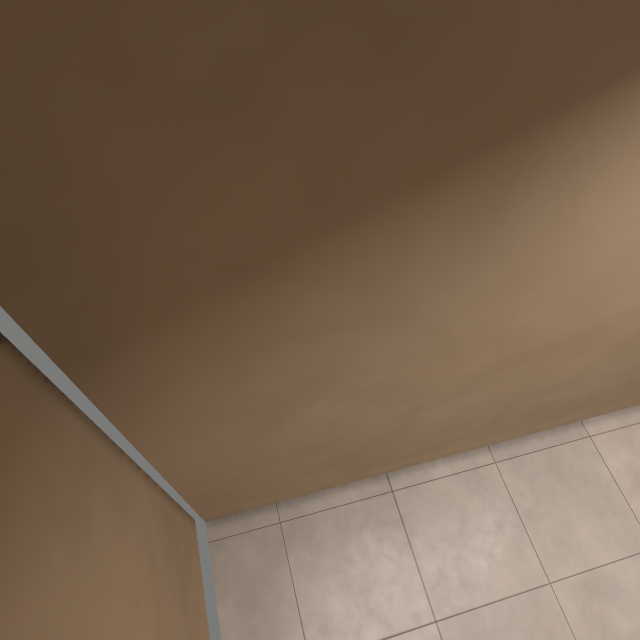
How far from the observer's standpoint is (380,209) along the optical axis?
24.19 inches

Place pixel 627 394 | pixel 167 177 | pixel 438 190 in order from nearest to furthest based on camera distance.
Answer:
pixel 167 177, pixel 438 190, pixel 627 394

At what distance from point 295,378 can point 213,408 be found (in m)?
0.188

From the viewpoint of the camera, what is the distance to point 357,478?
2042mm

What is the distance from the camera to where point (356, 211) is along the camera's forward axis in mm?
605

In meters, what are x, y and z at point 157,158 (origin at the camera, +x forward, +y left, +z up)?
(0.464, 0.159, 0.158)

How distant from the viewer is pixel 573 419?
2218 millimetres

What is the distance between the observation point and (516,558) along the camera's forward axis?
6.429 feet

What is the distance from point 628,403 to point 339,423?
1682 millimetres

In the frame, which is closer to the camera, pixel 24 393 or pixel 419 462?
pixel 24 393

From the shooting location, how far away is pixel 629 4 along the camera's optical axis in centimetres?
45.9

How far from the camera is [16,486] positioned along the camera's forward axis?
0.610m

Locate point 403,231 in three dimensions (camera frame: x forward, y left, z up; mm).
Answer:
(666, -117, 124)

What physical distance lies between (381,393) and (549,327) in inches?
17.04

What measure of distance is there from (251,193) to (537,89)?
33.3 cm

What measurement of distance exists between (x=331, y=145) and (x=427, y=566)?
6.228 ft

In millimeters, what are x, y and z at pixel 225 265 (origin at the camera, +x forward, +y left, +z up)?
(627, 125, 72)

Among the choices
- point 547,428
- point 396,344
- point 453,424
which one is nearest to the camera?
point 396,344

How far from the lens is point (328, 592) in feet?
6.103

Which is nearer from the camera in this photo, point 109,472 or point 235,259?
point 235,259

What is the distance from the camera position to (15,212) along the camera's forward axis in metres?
0.473

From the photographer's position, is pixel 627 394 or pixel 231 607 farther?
pixel 627 394

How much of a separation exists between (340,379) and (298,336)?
25.6 centimetres
